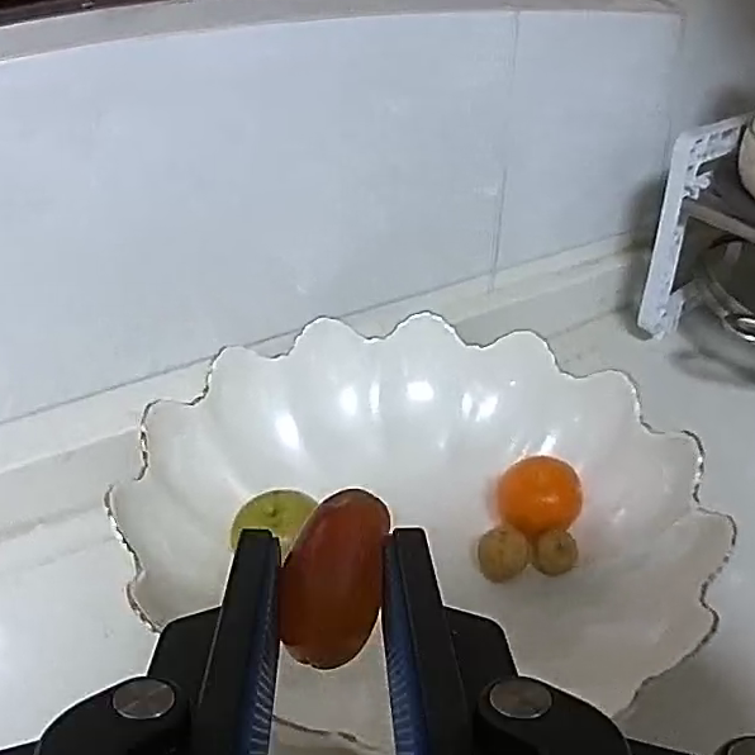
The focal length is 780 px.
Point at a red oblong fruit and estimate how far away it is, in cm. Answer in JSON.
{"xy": [333, 598], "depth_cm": 11.4}
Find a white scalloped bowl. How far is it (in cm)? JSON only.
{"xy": [606, 431], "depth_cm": 40.8}
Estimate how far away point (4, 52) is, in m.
0.31
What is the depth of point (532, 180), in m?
0.52
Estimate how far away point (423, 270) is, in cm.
50.0
